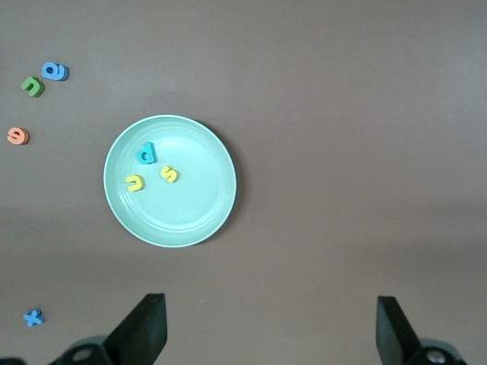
the blue plate width across (millimeters):
198
